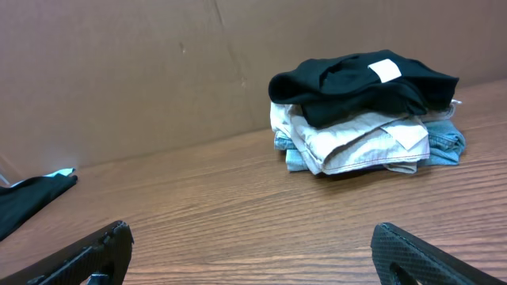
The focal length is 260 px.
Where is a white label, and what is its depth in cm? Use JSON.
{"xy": [384, 67], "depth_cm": 33.3}
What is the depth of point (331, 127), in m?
0.370
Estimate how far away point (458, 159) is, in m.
0.352
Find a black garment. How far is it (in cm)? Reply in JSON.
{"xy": [337, 88], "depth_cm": 34.1}
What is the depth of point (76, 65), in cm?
59.8
